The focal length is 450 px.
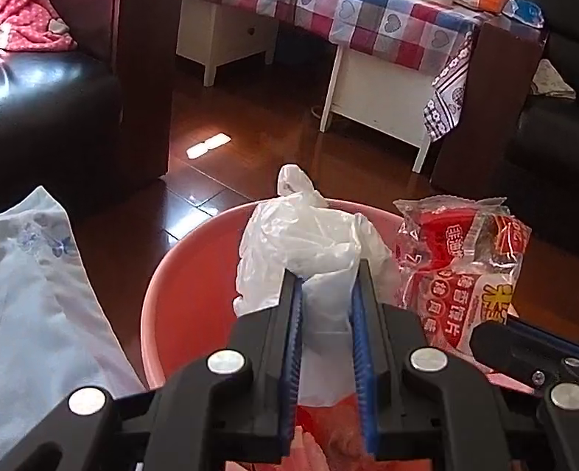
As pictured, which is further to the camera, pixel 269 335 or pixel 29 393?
pixel 29 393

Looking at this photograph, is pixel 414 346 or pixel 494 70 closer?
pixel 414 346

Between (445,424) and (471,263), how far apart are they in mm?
128

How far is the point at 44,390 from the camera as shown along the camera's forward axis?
0.217m

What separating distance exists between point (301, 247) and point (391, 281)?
0.031 m

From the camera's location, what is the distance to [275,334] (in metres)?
0.094

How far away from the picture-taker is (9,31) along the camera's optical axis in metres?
0.839

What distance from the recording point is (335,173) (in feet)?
4.484

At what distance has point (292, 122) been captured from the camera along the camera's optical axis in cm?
158.1

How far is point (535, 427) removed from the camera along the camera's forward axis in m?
0.067

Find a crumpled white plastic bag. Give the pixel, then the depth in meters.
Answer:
(303, 244), 0.131 meters

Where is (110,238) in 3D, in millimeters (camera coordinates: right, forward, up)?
(-408, 987, -17)

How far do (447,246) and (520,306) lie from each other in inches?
38.90

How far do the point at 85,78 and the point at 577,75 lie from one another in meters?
1.498

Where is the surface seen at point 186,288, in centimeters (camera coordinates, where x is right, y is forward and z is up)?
(-6.2, 27.2, -3.3)

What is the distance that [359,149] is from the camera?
150.3 cm

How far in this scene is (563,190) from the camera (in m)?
1.124

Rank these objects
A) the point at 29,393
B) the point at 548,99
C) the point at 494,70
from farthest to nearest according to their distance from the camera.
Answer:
1. the point at 548,99
2. the point at 494,70
3. the point at 29,393
